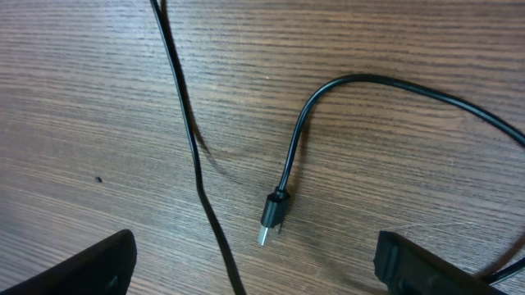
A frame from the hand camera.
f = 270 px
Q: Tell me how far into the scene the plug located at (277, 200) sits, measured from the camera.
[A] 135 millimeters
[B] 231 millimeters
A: [A] 135 millimeters
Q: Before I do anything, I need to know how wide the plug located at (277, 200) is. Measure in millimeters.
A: 12 millimeters
